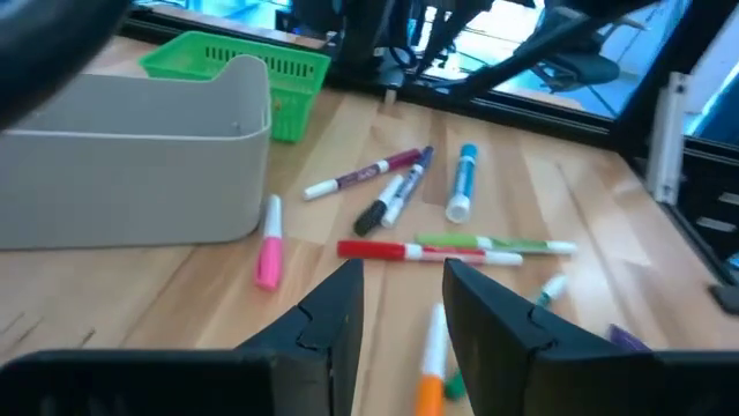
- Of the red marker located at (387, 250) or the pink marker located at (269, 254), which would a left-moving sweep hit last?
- The pink marker.
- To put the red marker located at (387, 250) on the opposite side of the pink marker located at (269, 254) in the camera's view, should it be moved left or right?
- Left.
